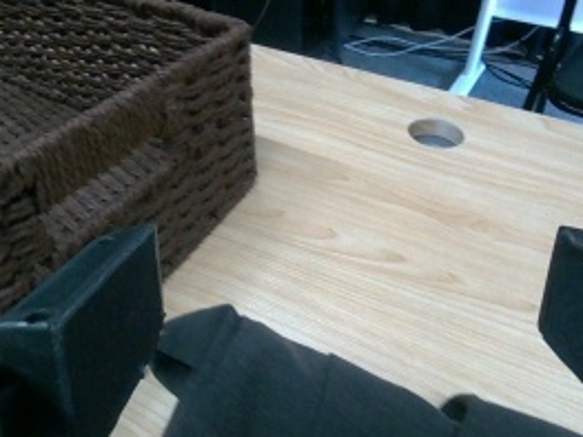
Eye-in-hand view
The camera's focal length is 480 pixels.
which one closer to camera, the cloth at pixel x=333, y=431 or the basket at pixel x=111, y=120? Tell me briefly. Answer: Should be the cloth.
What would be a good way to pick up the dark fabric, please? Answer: Pinch a raised fold and lift gently.
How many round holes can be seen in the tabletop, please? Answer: Just one.
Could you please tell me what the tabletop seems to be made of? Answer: It seems to be made of light-coloured wood or a wood-look laminate.
